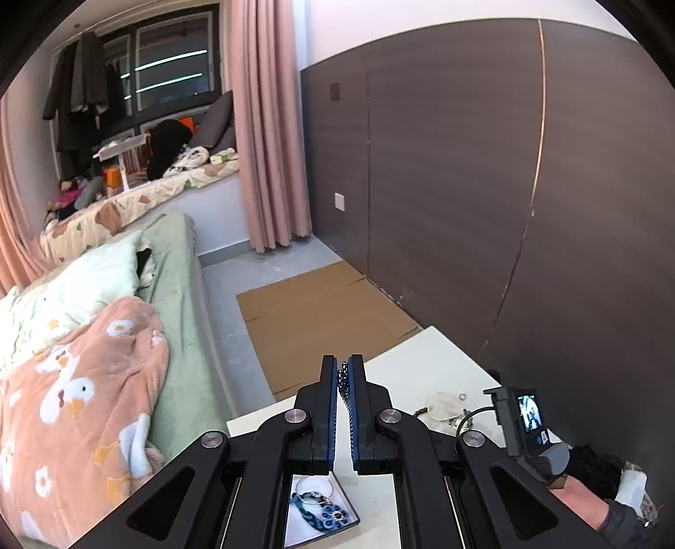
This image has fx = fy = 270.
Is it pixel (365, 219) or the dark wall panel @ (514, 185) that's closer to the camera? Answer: the dark wall panel @ (514, 185)
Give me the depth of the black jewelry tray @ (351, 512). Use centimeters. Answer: about 25.0 centimeters
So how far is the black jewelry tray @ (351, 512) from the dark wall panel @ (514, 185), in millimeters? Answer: about 790 millimeters
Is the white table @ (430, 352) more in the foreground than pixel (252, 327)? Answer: yep
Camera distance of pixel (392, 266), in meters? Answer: about 1.216 meters
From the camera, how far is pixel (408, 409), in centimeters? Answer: about 38.5 centimeters
